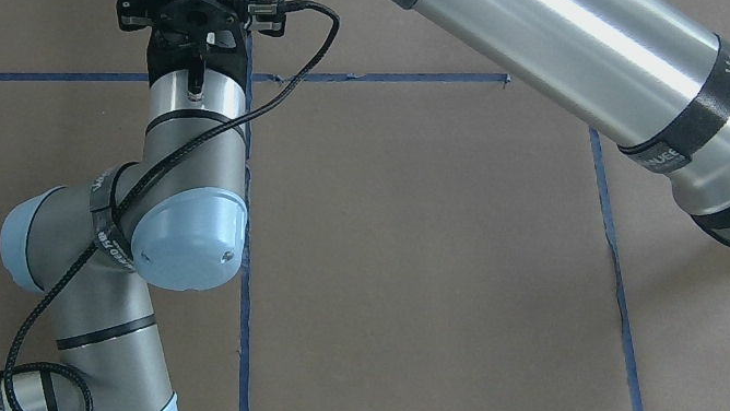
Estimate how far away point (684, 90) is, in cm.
38.8
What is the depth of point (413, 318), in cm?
79.7
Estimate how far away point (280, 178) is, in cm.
85.4
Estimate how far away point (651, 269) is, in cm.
82.1
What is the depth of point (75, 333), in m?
0.549
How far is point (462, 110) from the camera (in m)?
0.888
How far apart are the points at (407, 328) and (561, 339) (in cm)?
16.0
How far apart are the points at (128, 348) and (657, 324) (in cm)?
56.6
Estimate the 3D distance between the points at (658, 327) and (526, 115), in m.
0.267
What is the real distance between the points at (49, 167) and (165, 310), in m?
0.211
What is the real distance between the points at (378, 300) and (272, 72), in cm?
29.0
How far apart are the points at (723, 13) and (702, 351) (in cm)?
41.9
